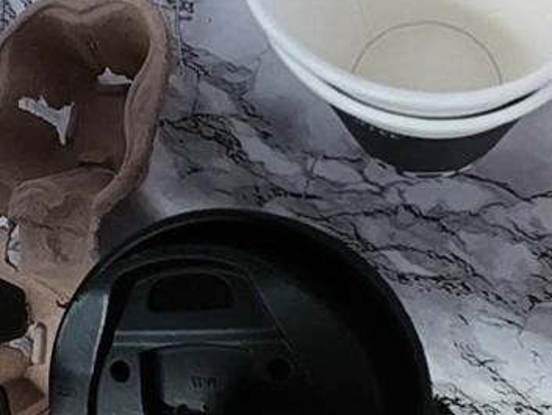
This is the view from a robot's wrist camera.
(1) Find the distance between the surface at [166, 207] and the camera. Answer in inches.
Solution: 9.6 inches.
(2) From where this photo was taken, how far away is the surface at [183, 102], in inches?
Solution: 9.9 inches.
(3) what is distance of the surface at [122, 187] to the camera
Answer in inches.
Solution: 8.0 inches.
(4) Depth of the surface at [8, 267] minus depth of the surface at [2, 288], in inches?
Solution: 3.7 inches.
